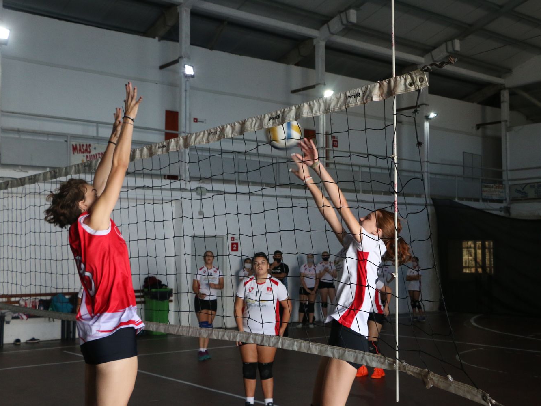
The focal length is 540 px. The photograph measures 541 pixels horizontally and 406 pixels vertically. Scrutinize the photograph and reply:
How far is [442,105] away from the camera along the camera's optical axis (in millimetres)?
17859

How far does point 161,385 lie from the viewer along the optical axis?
6363 millimetres

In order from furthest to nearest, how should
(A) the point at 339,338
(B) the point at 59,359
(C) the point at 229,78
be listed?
(C) the point at 229,78 → (B) the point at 59,359 → (A) the point at 339,338

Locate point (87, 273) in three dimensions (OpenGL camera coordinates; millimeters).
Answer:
(-877, -336, -2593)

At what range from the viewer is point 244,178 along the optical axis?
12556mm

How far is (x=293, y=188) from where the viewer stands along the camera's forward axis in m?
12.9

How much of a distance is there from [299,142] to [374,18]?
12307 millimetres

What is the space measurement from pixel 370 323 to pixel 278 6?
29.8 feet

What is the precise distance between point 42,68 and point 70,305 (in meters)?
5.00

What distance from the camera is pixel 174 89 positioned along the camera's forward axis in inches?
514

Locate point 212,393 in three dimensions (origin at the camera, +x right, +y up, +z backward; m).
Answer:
(-0.65, -2.12, -6.00)

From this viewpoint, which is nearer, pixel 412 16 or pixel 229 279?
pixel 229 279

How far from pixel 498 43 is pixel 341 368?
15.9m

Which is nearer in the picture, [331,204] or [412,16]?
[331,204]

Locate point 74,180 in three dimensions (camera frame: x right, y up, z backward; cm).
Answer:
(-97, 11, -268)

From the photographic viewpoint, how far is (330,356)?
2.88m

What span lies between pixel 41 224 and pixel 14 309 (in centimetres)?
440

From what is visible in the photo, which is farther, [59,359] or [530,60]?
[530,60]

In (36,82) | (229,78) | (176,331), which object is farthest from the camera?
(229,78)

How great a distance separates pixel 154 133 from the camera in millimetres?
12642

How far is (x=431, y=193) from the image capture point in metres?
16.1

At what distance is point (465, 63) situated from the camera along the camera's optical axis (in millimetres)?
17021

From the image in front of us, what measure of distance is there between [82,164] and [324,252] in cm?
817
